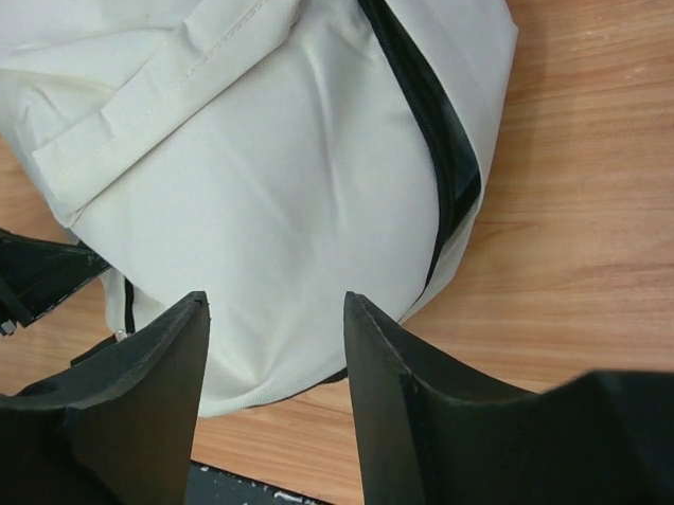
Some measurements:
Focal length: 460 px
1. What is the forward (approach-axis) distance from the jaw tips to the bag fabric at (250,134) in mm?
116 mm
